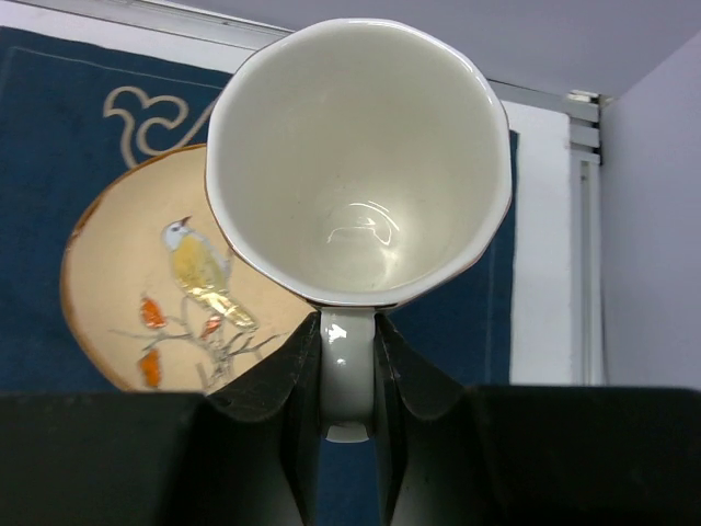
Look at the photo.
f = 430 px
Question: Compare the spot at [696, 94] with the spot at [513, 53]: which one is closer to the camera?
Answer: spot at [696, 94]

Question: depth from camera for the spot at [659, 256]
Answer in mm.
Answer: 357

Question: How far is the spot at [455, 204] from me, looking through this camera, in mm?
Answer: 136

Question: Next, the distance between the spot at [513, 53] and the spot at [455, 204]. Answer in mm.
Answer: 342

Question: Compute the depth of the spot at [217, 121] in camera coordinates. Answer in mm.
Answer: 111

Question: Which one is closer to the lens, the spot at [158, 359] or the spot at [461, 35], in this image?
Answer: spot at [158, 359]

